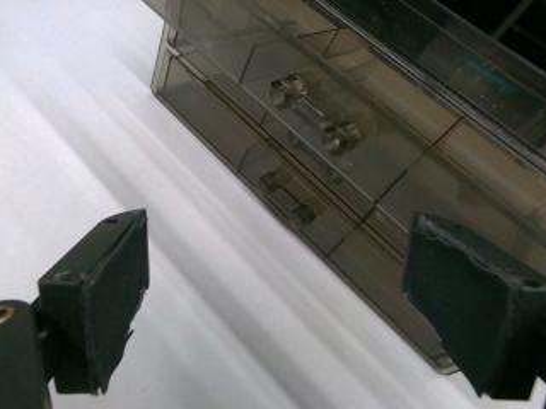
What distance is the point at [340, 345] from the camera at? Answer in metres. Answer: About 0.180 m.
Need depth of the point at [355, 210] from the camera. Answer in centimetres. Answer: 18.3 cm from the camera.
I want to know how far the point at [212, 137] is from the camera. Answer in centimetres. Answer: Its depth is about 22.1 cm.
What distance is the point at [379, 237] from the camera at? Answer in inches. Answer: It's roughly 7.1 in from the lens.
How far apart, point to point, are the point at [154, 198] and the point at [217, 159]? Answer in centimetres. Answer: That's roughly 5.1 cm.
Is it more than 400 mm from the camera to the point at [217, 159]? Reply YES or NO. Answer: NO
